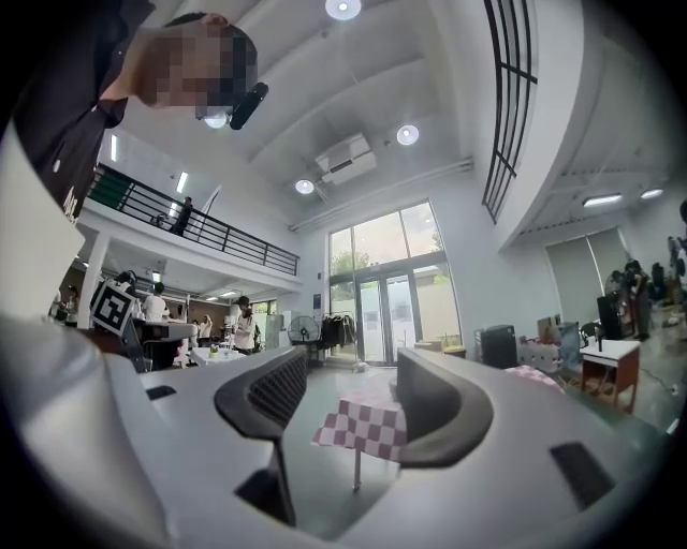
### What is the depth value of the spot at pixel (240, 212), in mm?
4198 mm

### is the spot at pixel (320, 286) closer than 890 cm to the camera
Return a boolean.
true

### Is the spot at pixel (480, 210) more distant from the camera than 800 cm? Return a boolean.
false

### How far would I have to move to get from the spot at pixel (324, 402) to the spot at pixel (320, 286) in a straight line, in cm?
341.2 cm

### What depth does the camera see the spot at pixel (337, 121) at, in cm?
329.4 cm

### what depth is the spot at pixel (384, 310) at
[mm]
4106 mm

